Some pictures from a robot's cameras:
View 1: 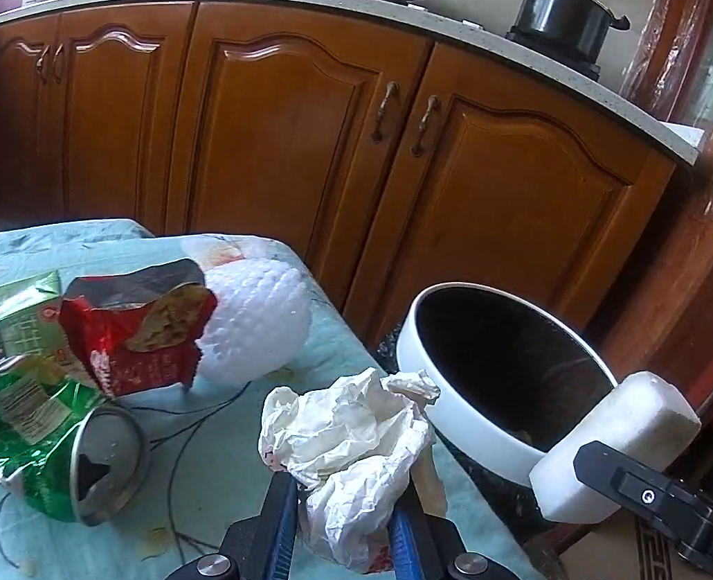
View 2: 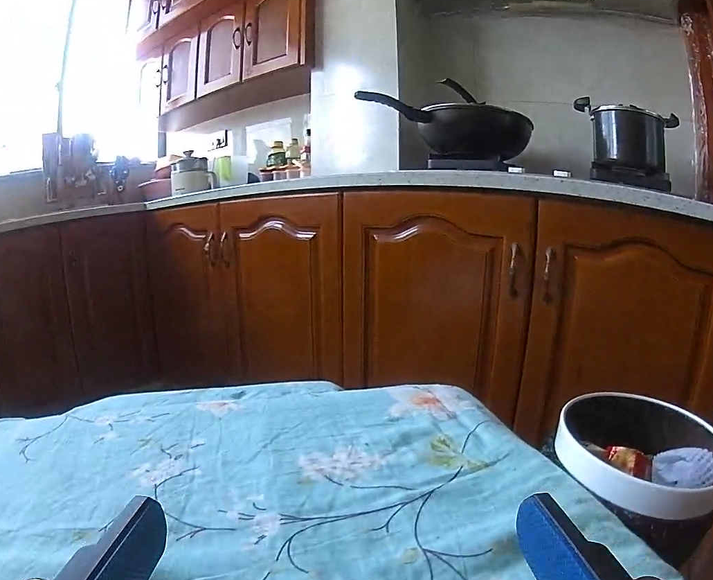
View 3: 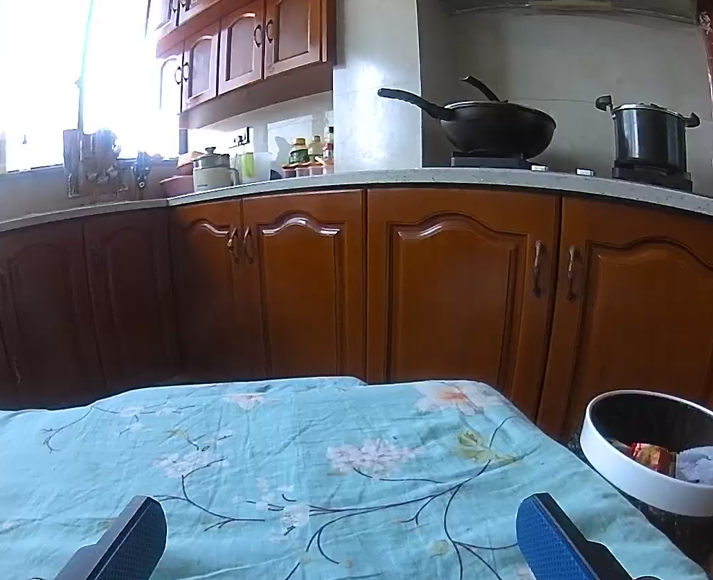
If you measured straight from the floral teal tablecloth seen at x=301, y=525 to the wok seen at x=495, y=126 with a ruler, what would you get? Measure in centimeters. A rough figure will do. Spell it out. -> ninety-eight centimetres
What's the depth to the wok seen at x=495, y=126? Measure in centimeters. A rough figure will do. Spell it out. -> ninety-six centimetres
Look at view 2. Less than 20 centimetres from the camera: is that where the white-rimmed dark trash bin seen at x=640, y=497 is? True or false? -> false
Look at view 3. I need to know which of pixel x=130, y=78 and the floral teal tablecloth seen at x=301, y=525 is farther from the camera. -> pixel x=130, y=78
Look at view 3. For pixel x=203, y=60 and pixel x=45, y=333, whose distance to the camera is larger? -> pixel x=203, y=60
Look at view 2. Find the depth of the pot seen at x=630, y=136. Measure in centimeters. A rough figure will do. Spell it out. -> eighty centimetres
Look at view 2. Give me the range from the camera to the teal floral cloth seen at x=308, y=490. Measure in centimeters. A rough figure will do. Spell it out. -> thirty centimetres
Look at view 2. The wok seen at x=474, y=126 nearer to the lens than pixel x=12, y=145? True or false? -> true
